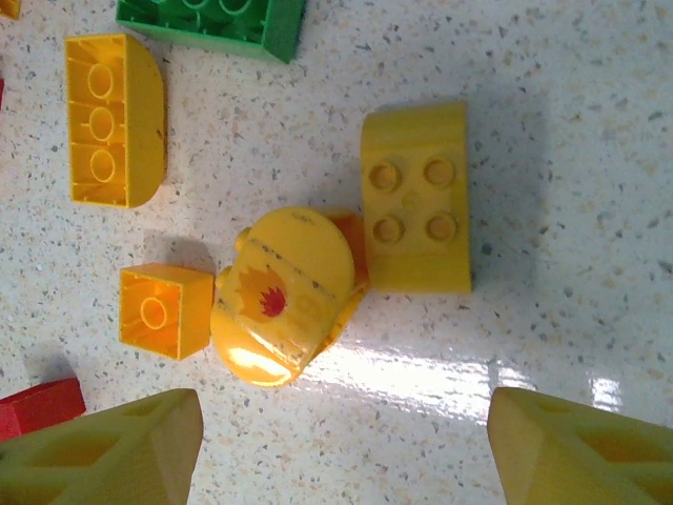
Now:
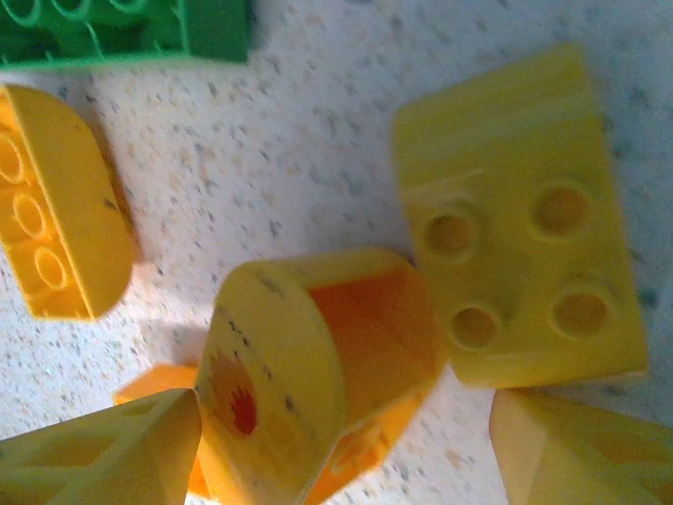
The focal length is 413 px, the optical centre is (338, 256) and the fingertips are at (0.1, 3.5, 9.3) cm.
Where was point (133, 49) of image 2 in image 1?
[219, 36]
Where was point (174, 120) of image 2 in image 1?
[225, 88]
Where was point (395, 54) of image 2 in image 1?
[377, 82]
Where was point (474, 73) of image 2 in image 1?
[417, 103]
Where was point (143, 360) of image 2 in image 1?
[137, 263]
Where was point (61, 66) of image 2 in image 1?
[171, 33]
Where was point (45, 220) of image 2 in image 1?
[114, 130]
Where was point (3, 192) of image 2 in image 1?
[86, 104]
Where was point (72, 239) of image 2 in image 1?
[131, 148]
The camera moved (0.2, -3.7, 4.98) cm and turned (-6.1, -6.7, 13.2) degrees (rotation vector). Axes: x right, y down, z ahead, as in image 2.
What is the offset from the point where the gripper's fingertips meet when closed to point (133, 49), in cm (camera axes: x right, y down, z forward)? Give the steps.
Same point in image 1: (219, 36)
Lens distortion: small
Without the rotation = (219, 36) rotated by (6.1, 6.7, -13.2) degrees = (211, 15)
Shift in x = 211 - 133 = 78 px
Pixels from centre = 211 - 338 = -127 px
Depth = (focal length * move right - pixels from centre * move ahead) / shift = (413 * 0.2 - (-127) * 4.98) / 78 = (82.6 - (-632.46)) / 78 = 715.06 / 78 = 9.2 cm
Right of the camera = (x - centre x) * depth / focal length = (133 - 338) * 9.2 / 413 = -4.6 cm
Down from the camera = (y - centre y) * depth / focal length = (49 - 256) * 9.2 / 413 = -4.6 cm
Offset = (right, down, depth) - fingertips = (-4.6, -4.6, 9.2) - (0.1, 3.5, 9.3) = (-4.7, -8.1, -0.1) cm
Between the fingers? no
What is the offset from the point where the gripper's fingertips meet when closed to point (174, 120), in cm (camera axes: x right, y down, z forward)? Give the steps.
Same point in image 1: (225, 88)
Lens distortion: small
Without the rotation = (225, 88) rotated by (6.1, 6.7, -13.2) degrees = (231, 67)
Shift in x = 231 - 174 = 57 px
Pixels from centre = 231 - 338 = -107 px
Depth = (focal length * move right - pixels from centre * move ahead) / shift = (413 * 0.2 - (-107) * 4.98) / 57 = (82.6 - (-532.86)) / 57 = 615.46 / 57 = 10.8 cm
Right of the camera = (x - centre x) * depth / focal length = (174 - 338) * 10.8 / 413 = -4.3 cm
Down from the camera = (y - centre y) * depth / focal length = (120 - 256) * 10.8 / 413 = -3.6 cm
Offset = (right, down, depth) - fingertips = (-4.3, -3.6, 10.8) - (0.1, 3.5, 9.3) = (-4.4, -7.1, 1.5) cm
Between the fingers? no
